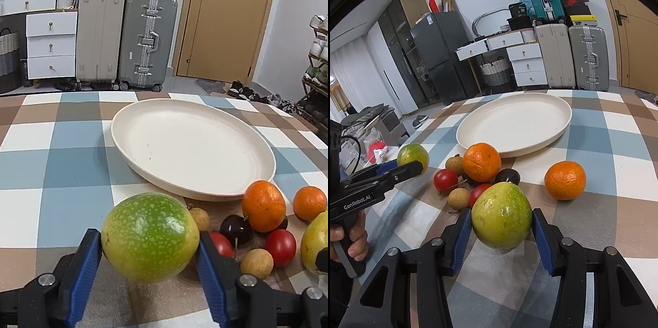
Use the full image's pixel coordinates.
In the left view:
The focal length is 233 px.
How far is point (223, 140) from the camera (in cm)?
32.9
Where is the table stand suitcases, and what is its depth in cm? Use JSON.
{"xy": [148, 39], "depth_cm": 171.1}
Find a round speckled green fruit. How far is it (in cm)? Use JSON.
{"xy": [150, 236], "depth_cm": 9.7}
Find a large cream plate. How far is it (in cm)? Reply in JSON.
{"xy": [192, 149], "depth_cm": 30.5}
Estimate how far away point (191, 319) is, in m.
0.14
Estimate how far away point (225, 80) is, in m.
2.76
